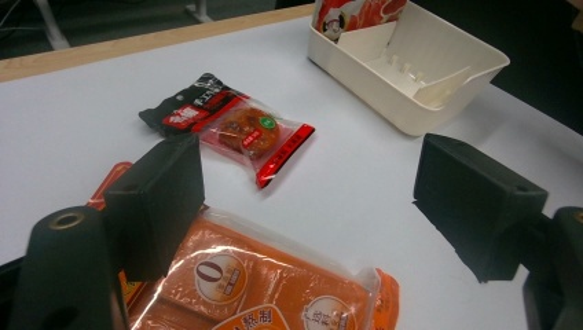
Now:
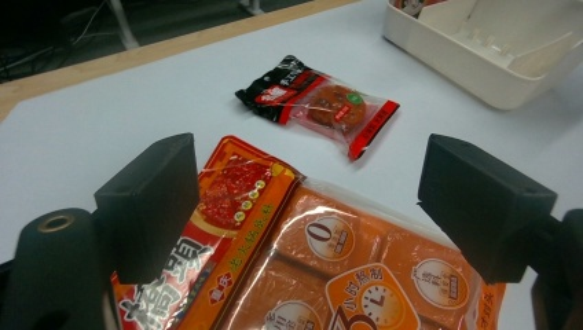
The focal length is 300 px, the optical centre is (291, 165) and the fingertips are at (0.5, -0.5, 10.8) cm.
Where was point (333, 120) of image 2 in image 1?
[241, 146]
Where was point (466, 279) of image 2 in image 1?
[356, 316]
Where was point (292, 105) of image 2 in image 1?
[201, 128]
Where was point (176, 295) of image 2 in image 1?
out of view
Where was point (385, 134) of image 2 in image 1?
[298, 159]
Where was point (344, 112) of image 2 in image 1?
[253, 137]
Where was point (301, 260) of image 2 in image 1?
[186, 305]
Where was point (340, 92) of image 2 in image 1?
[253, 115]
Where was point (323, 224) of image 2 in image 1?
[215, 263]
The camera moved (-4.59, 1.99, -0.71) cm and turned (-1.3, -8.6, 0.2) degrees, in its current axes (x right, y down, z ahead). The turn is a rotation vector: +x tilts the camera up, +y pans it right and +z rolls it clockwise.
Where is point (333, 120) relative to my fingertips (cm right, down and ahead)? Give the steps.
Same point in image 1: (241, 146)
Lens distortion: small
With the camera's turn undone = (241, 146) rotated by (1.3, 8.6, -0.2) degrees = (286, 140)
Disparity in x = 286 − 333 = -47 px
Pixels from centre = 286 − 291 = -5 px
Depth = (focal length × move right − pixels from centre × move ahead) / disparity = (300 × (-4.59) − (-5) × (-0.71)) / (-47) = (-1377 − 3.55) / (-47) = -1380.55 / (-47) = 29.4 cm
Right of the camera = (x − centre x) × depth / focal length = (333 − 291) × 29.4 / 300 = 4.1 cm
Down from the camera = (y − centre y) × depth / focal length = (120 − 165) × 29.4 / 300 = -4.4 cm
From the fingertips = (right, down, depth) − fingertips = (4.1, -4.4, 29.4) − (0.5, -0.5, 10.8) = (3.6, -3.9, 18.6) cm
Between the fingers? no
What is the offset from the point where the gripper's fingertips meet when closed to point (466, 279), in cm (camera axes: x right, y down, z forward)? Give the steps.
Same point in image 1: (356, 316)
Lens distortion: small
With the camera's turn undone = (356, 316) rotated by (1.3, 8.6, -0.2) degrees = (405, 314)
Disparity in x = 405 − 466 = -61 px
Pixels from centre = 405 − 291 = 114 px
Depth = (focal length × move right − pixels from centre × move ahead) / disparity = (300 × (-4.59) − 114 × (-0.71)) / (-61) = (-1377 − (-80.94)) / (-61) = -1296.06 / (-61) = 21.2 cm
Right of the camera ≈ 12.5 cm
Down from the camera ≈ 8.2 cm
From the fingertips = (right, down, depth) − fingertips = (12.5, 8.2, 21.2) − (0.5, -0.5, 10.8) = (12.0, 8.7, 10.4) cm
Between the fingers? no
